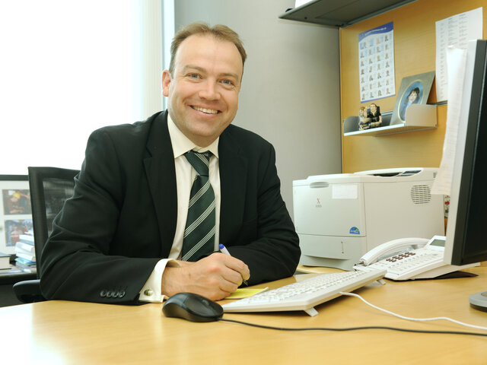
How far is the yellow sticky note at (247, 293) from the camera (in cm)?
118.1
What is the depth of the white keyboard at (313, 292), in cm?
100.6
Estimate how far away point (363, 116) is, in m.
2.605
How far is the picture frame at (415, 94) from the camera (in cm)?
245.9
